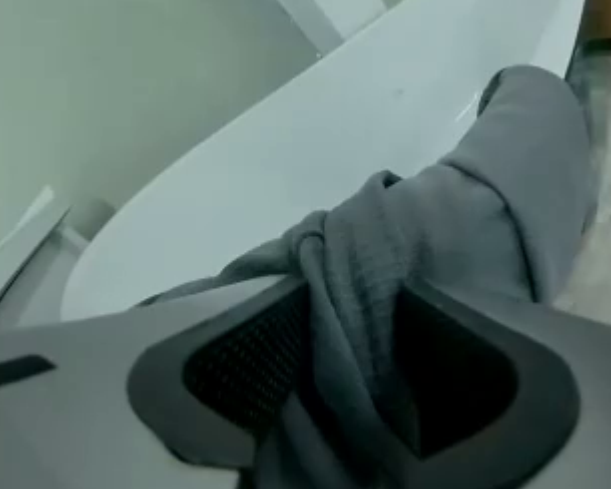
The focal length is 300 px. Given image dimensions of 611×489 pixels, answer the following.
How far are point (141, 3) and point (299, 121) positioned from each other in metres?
0.596

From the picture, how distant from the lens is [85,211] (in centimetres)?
86.9

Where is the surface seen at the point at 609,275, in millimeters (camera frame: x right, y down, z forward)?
(599, 120, 462)

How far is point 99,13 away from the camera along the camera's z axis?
62.6 cm

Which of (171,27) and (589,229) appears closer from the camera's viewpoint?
(589,229)

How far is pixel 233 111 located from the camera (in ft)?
2.917

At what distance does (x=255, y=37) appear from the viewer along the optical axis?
0.801 m

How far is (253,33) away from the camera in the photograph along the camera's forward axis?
2.600ft

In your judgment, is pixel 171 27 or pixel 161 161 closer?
pixel 171 27

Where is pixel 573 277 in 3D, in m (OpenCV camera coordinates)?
(0.550, 0.116, 0.520)

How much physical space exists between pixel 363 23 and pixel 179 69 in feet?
1.893

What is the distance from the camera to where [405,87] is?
0.761 m

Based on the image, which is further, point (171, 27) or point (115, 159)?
point (115, 159)

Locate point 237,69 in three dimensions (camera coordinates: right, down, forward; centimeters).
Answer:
(-23.1, -52.2, 83.1)

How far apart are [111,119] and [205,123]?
0.281m

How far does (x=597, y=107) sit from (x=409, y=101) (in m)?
0.586

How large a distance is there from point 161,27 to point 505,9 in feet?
3.560

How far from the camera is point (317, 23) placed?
2.402 ft

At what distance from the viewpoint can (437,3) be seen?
0.667 meters

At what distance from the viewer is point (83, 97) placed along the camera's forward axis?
72.4cm

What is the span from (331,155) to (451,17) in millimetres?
610
